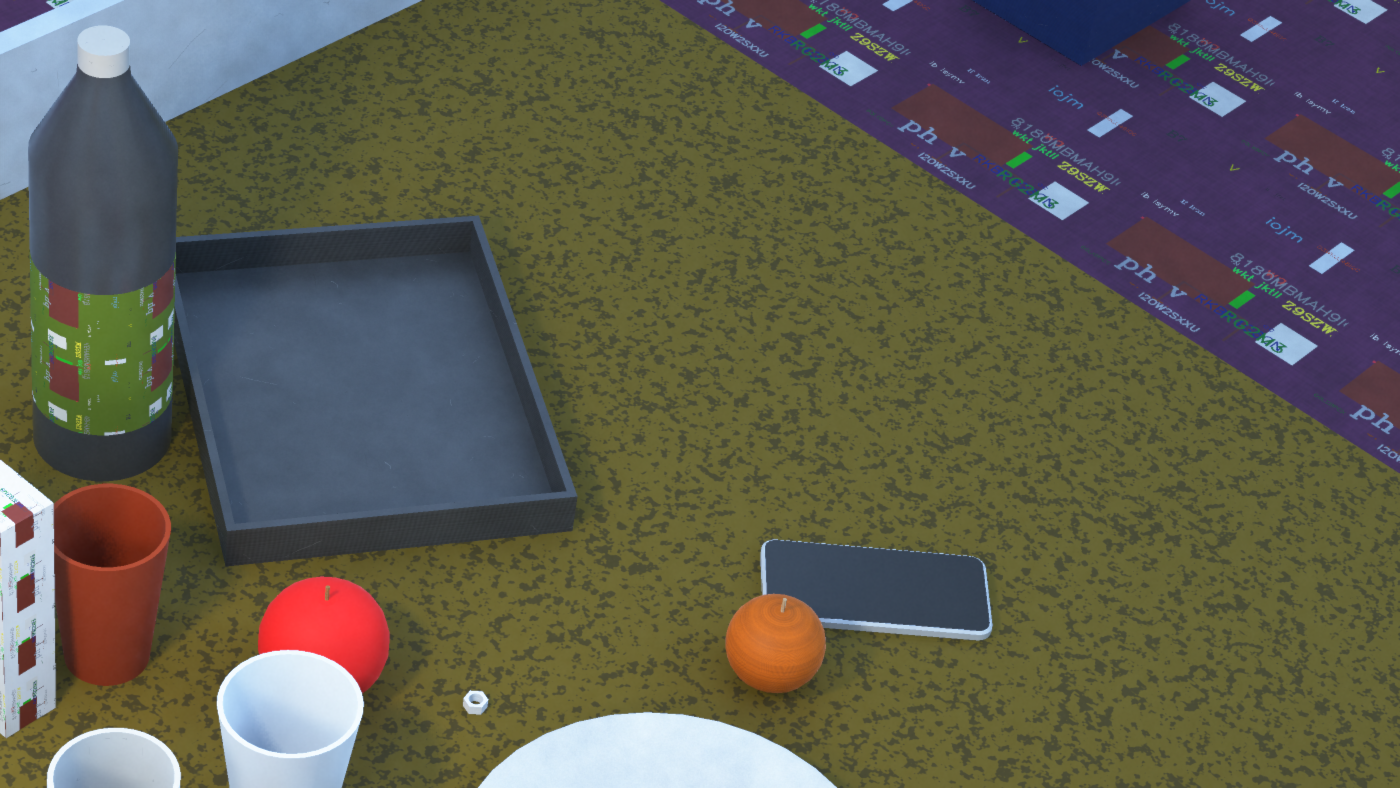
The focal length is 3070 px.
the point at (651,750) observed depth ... 182cm
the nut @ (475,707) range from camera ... 184cm
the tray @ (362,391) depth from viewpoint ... 205cm
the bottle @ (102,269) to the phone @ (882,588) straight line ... 53cm
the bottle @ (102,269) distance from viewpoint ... 184cm
